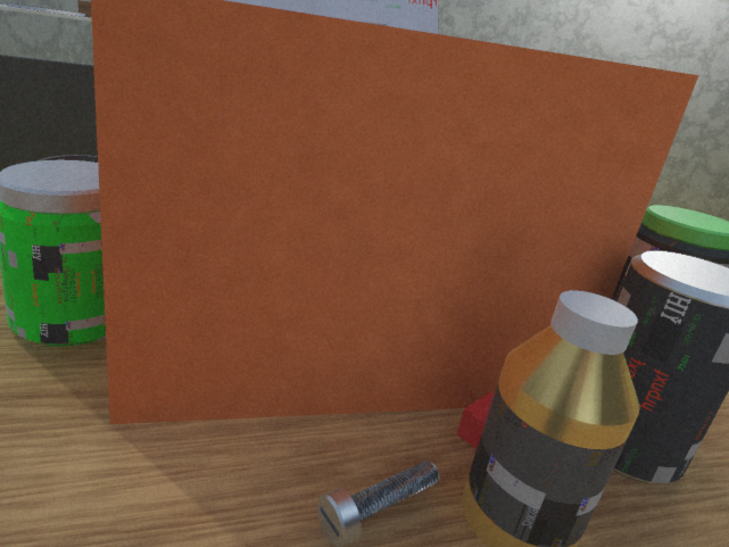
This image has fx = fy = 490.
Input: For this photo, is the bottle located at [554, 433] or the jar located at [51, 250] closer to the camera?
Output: the bottle
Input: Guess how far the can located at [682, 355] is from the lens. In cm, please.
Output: 26.8 centimetres
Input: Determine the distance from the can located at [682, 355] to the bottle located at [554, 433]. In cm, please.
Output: 10.5 centimetres
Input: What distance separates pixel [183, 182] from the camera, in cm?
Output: 22.3 centimetres
